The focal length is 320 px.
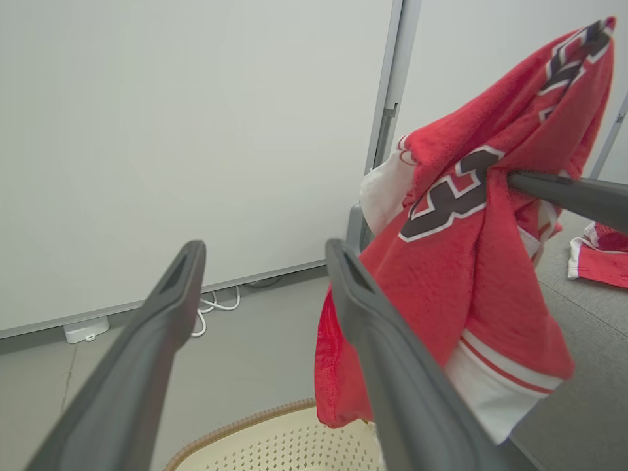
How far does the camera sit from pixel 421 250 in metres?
0.201

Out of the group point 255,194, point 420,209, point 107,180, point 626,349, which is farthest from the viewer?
point 255,194

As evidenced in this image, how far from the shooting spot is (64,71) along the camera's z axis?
0.447 m

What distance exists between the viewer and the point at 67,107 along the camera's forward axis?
18.51 inches

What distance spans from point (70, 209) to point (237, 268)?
1.267 ft

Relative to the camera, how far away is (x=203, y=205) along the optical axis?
2.194ft

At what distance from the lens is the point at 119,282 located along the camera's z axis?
652mm

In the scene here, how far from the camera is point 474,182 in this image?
7.33 inches

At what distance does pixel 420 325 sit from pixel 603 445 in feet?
1.152

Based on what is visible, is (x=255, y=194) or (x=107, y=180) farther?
(x=255, y=194)

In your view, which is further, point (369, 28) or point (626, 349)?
point (369, 28)

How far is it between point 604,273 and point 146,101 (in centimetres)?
72.2

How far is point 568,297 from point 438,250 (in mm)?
342

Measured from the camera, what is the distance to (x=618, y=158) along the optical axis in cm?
122.6

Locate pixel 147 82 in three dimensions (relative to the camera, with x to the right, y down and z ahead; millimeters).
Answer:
(-289, -269, 514)

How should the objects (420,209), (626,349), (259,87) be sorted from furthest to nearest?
(259,87), (626,349), (420,209)

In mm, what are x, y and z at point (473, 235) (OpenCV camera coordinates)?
(88, 0, 188)

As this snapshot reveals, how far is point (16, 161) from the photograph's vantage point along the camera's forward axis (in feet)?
1.521

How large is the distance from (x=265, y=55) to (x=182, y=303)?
2.087 feet

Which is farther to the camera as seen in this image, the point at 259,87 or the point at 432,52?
the point at 432,52

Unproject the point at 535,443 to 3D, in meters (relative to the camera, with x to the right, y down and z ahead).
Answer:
(0.290, 0.274, 0.445)

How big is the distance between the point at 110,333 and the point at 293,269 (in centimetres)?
47.8

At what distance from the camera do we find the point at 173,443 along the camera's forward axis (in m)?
0.517
